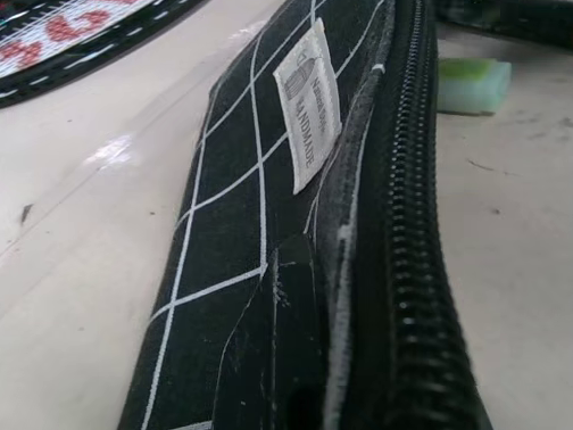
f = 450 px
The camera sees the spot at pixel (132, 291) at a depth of 17cm.
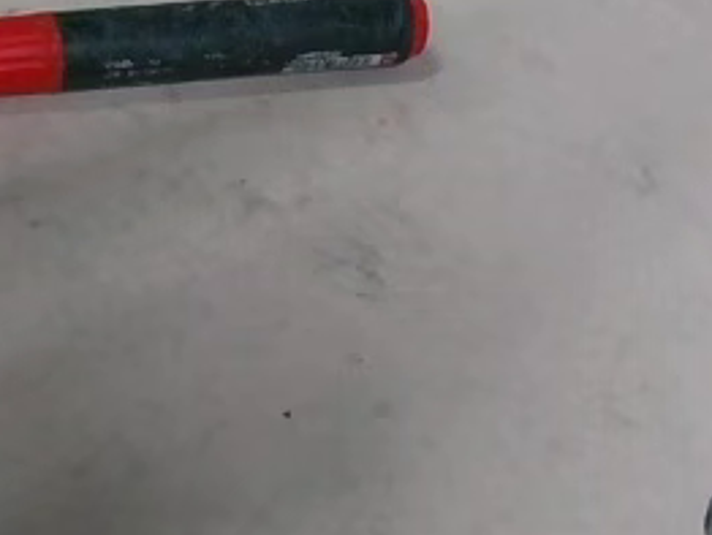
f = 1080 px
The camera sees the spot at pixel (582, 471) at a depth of 20cm.
